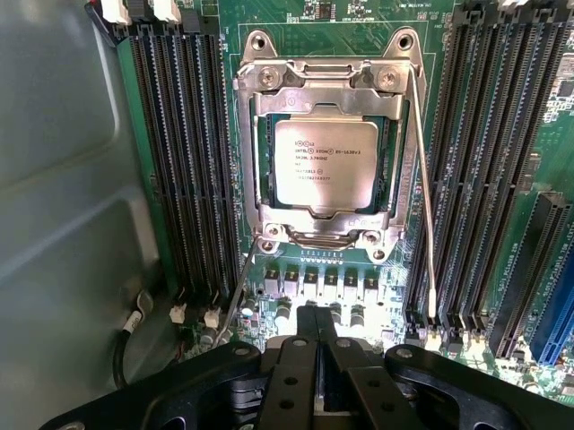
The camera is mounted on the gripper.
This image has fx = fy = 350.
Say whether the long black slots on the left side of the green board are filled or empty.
The long black slots on the left are empty.
How far is the surface at [382, 100] from me, looking through this camera?
I'd say 13.7 cm.
dist the surface at [165, 403] to the surface at [504, 131]?
14.9 cm or so.
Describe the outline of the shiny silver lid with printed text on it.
Roughly square with rounded corners
Has the thin lever at [427, 205] got more than 30 cm of space between it and the camera?
No
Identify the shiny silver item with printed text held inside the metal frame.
It is a computer processor.
